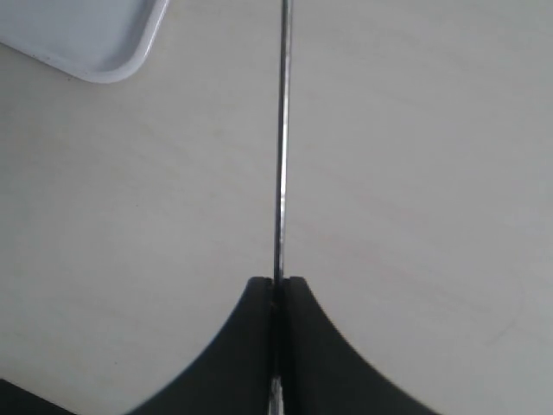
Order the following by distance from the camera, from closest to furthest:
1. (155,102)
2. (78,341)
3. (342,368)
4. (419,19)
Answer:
1. (342,368)
2. (419,19)
3. (155,102)
4. (78,341)

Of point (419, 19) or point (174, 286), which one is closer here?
point (419, 19)

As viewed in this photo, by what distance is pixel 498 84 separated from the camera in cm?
23.0

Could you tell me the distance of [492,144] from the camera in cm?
23.3

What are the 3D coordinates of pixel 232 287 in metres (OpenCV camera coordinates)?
(-0.026, 0.058, 0.260)

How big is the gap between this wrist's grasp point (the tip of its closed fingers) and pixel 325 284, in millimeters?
137

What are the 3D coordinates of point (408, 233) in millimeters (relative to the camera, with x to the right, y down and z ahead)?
(76, 24, 243)

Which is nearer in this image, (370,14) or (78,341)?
(370,14)

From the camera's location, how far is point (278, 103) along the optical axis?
0.798 feet

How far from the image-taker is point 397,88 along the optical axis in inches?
9.31

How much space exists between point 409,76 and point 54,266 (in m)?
0.245

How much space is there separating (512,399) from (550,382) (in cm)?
2.3

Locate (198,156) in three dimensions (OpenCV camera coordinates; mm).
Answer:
(-46, -21, 255)

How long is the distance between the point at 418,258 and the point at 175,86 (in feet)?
0.567

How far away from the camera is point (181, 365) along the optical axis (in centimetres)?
26.9

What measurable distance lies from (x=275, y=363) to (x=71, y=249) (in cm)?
20.6

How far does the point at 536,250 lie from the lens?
0.235 meters

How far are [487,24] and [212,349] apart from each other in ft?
0.742

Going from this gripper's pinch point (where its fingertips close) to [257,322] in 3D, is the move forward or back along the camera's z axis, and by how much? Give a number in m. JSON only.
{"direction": "back", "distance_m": 0.030}

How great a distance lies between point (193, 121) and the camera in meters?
0.253

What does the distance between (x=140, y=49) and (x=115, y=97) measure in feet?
0.105

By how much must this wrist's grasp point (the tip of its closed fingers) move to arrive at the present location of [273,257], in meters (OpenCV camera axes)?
(-0.001, 0.007, 0.135)

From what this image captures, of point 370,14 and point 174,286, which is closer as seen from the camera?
point 370,14

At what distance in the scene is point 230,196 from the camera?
255 mm

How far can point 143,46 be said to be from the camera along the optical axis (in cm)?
25.2

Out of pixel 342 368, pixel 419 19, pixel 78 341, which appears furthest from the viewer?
pixel 78 341

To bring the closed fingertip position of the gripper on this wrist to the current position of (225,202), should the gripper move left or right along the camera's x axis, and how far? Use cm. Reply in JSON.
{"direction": "left", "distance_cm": 3.0}
